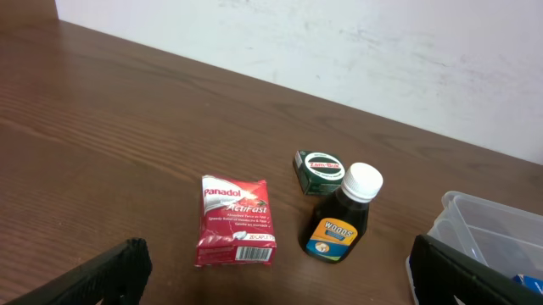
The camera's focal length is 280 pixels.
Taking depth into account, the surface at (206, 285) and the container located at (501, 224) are 0.279 m apart.
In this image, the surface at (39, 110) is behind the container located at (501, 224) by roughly 0.100 m.
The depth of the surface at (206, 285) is 0.235 m.
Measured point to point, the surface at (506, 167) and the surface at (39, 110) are 0.836 m apart.
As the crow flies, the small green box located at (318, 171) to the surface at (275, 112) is 0.196 m.
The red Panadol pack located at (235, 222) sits 0.250 m from the camera.
